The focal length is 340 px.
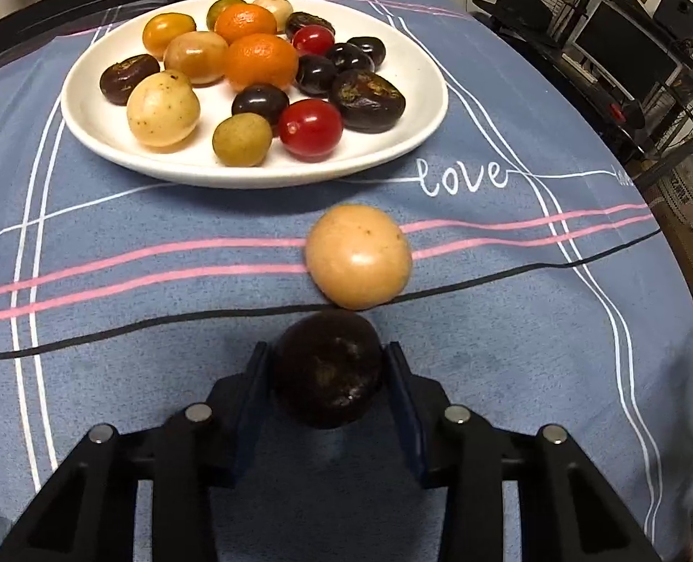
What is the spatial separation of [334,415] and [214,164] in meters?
0.127

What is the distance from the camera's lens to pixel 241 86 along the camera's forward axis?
0.161 meters

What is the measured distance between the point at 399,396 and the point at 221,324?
0.074 meters

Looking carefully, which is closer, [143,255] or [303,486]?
[303,486]

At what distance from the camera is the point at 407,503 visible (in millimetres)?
111

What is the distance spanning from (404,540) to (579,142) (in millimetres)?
355

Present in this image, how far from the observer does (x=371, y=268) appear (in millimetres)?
126

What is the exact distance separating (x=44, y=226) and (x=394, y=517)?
21.1cm

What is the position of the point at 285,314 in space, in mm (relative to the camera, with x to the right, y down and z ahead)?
(-25, 14, 135)

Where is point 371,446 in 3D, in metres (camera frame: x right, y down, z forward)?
(0.010, 0.064, 0.120)

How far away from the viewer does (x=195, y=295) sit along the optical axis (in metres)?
0.128

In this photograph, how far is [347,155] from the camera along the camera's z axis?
171mm

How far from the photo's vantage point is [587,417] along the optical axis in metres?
0.140

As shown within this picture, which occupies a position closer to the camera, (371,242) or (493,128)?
(371,242)

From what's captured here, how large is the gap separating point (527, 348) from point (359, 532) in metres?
0.115

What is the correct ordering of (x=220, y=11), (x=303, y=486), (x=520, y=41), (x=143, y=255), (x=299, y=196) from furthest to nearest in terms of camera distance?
(x=520, y=41) > (x=220, y=11) > (x=299, y=196) > (x=143, y=255) > (x=303, y=486)

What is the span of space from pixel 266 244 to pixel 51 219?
120mm

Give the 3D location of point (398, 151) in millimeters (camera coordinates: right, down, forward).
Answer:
(24, -58, 143)

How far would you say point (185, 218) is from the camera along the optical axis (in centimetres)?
14.2

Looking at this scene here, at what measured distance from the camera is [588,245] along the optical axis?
19.3cm

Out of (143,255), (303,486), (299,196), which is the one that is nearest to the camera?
(303,486)

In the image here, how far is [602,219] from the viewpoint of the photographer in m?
0.210

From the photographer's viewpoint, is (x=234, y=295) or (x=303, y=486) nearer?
(x=303, y=486)
